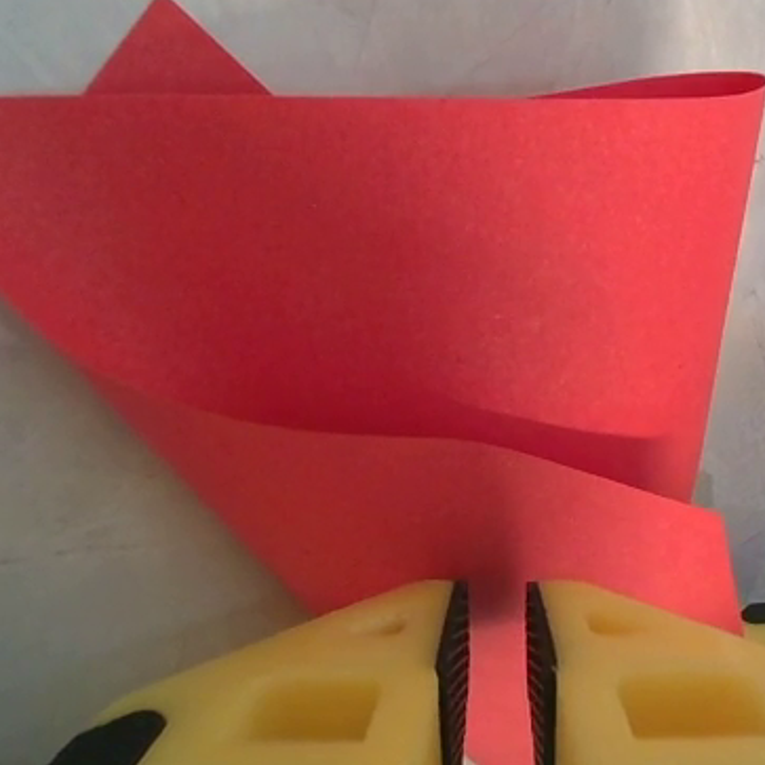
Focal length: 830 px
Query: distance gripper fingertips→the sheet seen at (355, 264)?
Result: 4.4 centimeters.
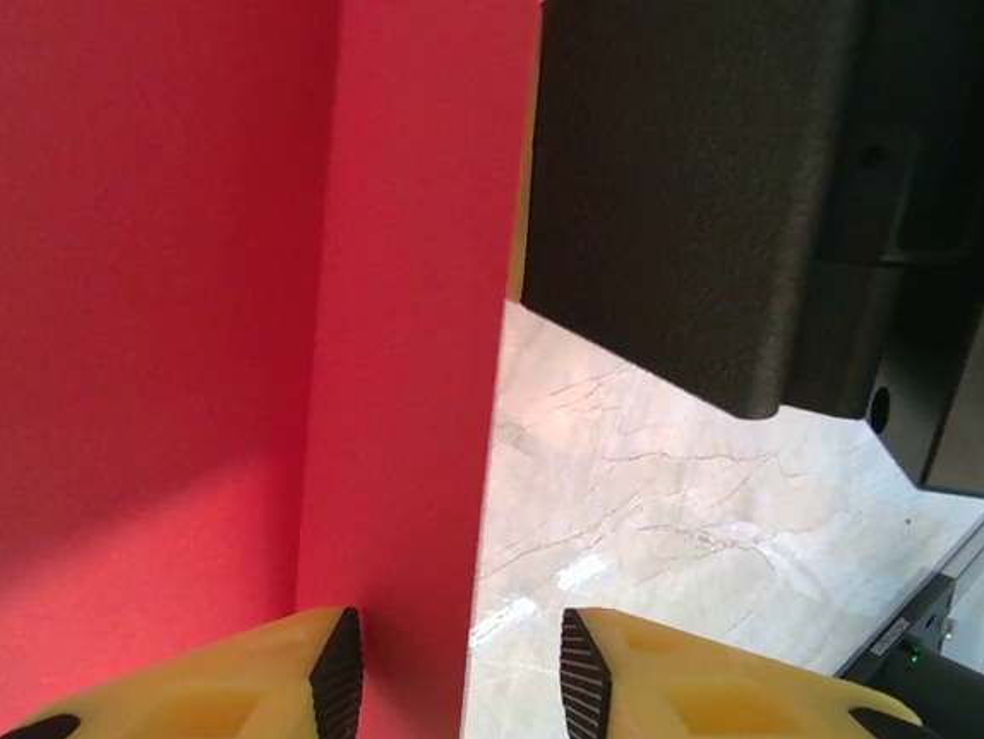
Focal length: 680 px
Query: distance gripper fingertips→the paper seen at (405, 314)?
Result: 4.6 centimeters.
